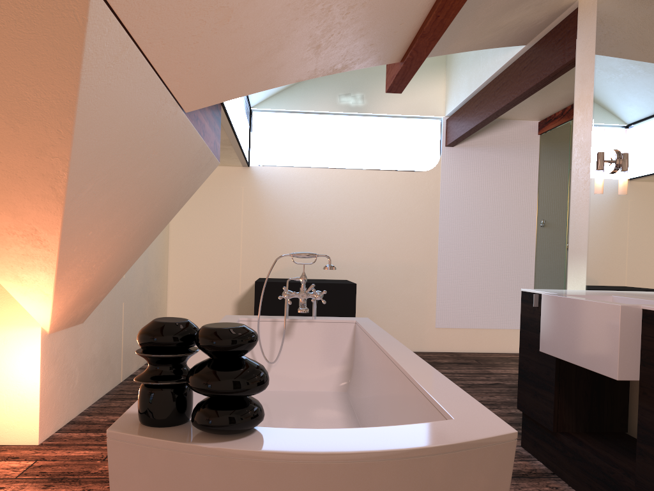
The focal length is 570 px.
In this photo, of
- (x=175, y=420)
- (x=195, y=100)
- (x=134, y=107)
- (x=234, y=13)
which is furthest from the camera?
(x=195, y=100)

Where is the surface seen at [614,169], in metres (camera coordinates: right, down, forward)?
(1.43, -0.49, 2.81)

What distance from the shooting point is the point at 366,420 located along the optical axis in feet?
7.57

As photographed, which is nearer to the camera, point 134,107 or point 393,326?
point 134,107

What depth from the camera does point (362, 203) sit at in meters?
5.98

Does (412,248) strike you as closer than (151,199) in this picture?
No

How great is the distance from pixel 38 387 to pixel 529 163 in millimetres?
5174

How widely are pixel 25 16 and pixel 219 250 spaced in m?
4.65

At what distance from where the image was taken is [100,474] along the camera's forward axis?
8.31ft

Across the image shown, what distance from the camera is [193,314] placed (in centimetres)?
588

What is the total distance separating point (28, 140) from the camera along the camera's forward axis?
1.62m

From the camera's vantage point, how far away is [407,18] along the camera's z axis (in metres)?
2.48

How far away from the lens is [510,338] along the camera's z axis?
241 inches

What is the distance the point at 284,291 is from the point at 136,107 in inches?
50.5

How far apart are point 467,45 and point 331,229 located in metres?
2.84

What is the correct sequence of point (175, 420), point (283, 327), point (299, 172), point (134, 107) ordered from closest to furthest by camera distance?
point (175, 420), point (134, 107), point (283, 327), point (299, 172)

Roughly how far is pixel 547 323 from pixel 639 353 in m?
0.56

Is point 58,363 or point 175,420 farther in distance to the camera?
point 58,363

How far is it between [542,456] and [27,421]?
2593mm

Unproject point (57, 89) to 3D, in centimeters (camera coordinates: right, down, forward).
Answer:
(-69, -46, 145)

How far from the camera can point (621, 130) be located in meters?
2.79

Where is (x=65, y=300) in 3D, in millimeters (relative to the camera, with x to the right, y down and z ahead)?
(-1268, 155, 2744)

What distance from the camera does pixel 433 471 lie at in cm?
105
